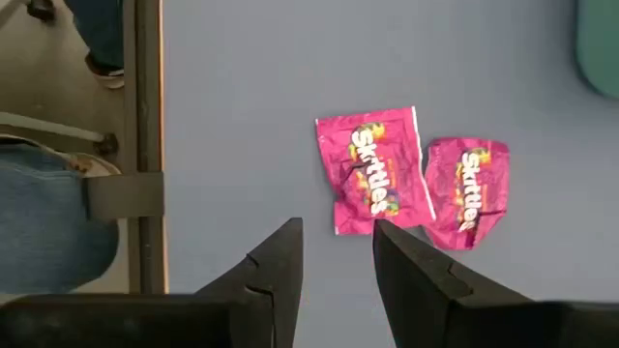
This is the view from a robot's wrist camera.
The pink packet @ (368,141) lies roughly 0.107 m from the fingertips.
